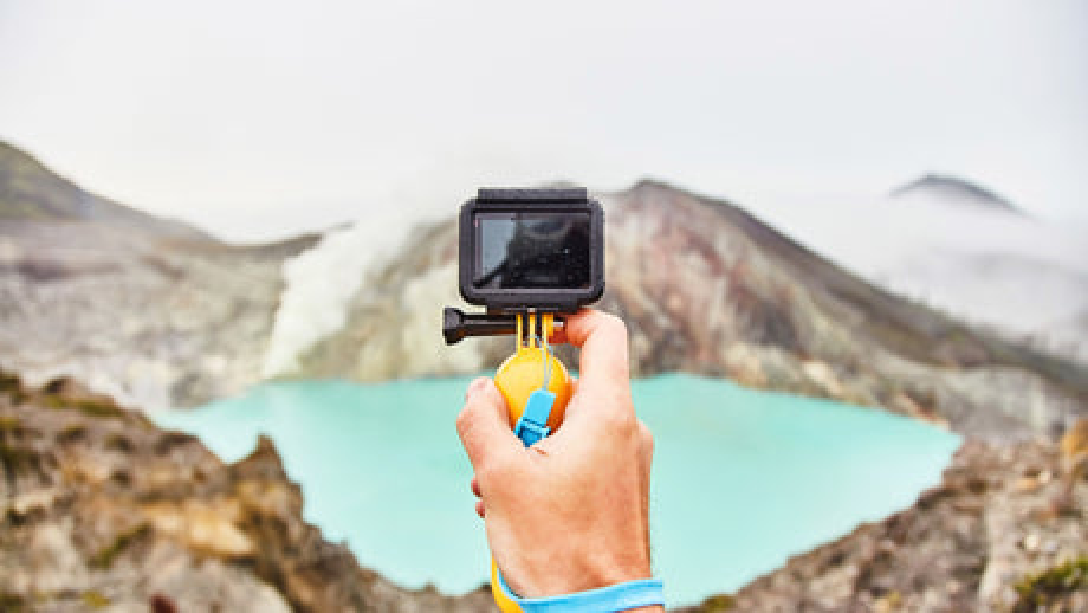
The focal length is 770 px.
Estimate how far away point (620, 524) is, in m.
0.266
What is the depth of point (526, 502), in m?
0.263
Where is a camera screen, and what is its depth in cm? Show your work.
Pixel: (530, 249)
Edge pixels: (476, 252), (587, 249)
Span in pixels = sqrt((587 - 476)^2 + (252 - 249)^2) = 111 px
True span: about 4.9 cm
Depth = focal length * true span / span in pixels = 770 * 4.9 / 111 = 34.0 cm
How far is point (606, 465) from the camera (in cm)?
26.7
